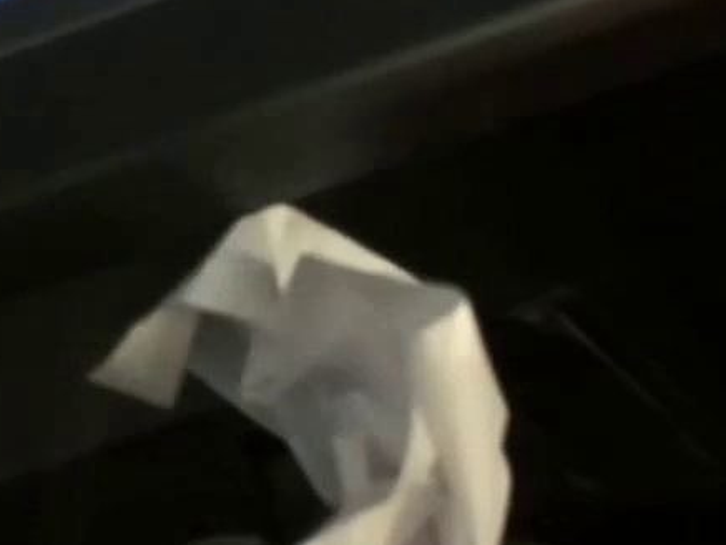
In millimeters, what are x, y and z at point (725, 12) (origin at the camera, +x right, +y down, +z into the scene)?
(36, -26, 136)

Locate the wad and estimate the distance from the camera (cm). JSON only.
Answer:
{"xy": [407, 426], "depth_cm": 13.3}

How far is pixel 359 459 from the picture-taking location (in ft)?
0.458

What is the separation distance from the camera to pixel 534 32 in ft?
0.424

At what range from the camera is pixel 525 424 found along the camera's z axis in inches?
20.17

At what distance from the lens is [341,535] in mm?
128

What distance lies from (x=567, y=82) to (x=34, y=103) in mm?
56

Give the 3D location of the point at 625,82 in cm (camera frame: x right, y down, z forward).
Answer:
(2.7, -2.0, 14.0)

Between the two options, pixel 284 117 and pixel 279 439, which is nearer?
pixel 284 117

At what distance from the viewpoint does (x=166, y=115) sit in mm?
125

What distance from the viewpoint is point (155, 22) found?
12.8 centimetres

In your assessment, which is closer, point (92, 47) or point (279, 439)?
point (92, 47)

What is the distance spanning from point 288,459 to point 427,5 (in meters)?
0.059

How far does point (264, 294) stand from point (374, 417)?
1.9 cm

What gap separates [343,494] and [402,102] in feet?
0.147

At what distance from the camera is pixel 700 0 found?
0.134m

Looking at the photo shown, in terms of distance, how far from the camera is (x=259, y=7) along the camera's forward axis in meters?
0.128
